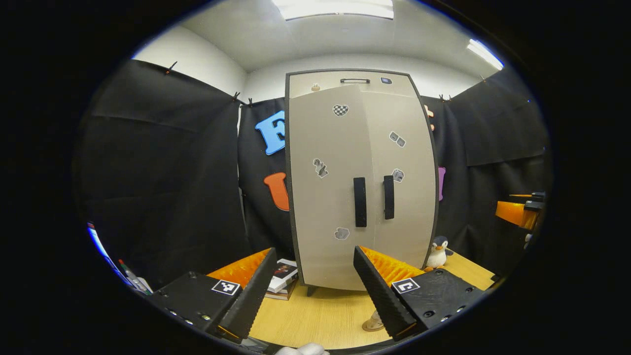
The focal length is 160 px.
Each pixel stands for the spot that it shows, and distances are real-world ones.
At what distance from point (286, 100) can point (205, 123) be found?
0.60 metres

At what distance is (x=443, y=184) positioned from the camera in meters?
0.87

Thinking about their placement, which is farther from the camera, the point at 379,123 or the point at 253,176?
the point at 253,176

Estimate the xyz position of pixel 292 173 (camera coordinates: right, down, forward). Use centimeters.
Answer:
(-7.1, -1.8, 47.7)

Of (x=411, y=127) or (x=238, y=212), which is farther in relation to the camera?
(x=238, y=212)

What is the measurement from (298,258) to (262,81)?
2.01m

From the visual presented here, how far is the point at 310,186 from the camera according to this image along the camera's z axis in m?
0.45

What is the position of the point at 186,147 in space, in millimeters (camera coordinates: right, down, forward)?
(-688, -192, 610)

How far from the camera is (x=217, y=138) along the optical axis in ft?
2.75

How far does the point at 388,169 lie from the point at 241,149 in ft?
3.39

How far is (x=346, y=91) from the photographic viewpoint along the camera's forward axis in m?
0.39

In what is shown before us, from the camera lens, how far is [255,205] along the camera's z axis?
3.535ft

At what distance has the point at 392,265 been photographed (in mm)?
97

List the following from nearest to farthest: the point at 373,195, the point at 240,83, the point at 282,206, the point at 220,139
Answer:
1. the point at 373,195
2. the point at 220,139
3. the point at 282,206
4. the point at 240,83

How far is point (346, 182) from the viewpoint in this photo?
40.7 centimetres

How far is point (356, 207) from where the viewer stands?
38.6 centimetres

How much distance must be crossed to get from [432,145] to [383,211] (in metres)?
0.30

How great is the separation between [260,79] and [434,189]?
6.790 feet

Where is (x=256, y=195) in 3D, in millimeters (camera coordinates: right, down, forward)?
(-432, 135, 1076)

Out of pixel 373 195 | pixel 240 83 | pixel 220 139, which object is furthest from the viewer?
pixel 240 83

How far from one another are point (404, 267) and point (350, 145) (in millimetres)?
357

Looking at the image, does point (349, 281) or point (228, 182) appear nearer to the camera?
point (349, 281)

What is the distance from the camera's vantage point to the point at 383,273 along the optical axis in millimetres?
87
